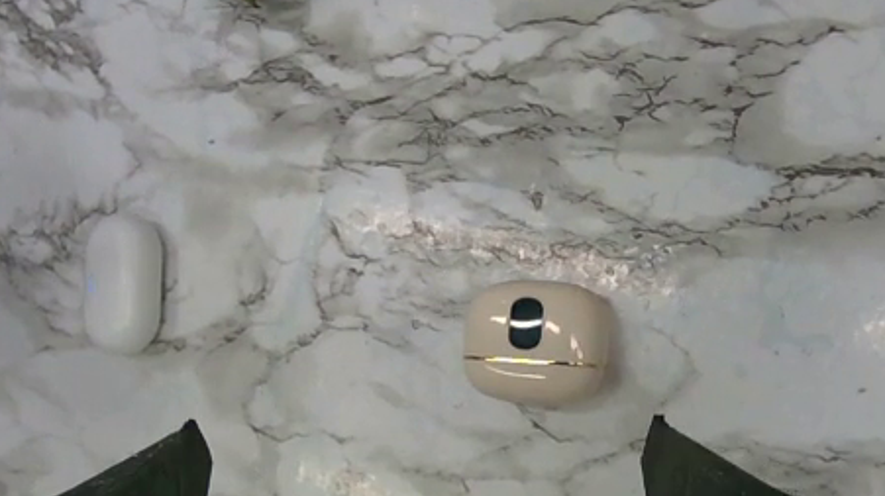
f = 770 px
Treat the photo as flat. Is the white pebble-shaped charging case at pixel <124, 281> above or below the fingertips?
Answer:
Above
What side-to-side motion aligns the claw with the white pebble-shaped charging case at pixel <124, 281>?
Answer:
146 mm to the left
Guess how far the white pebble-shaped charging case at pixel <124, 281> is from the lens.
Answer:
Roughly 356 mm
